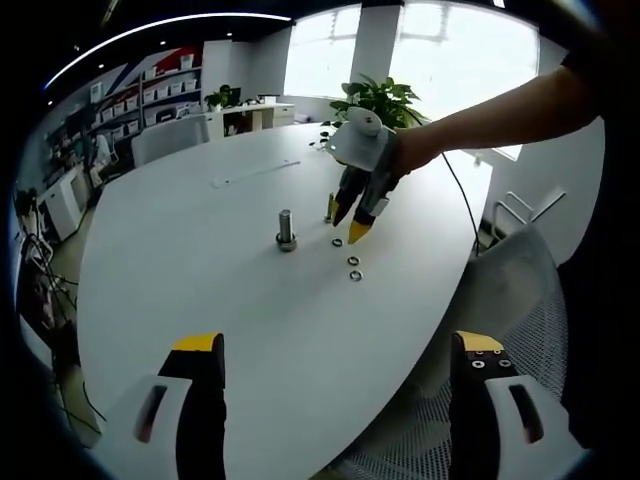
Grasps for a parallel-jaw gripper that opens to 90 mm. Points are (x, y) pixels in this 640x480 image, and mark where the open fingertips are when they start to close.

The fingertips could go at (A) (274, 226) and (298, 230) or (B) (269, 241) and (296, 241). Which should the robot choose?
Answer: A

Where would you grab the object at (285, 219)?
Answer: [[269, 227], [302, 231]]

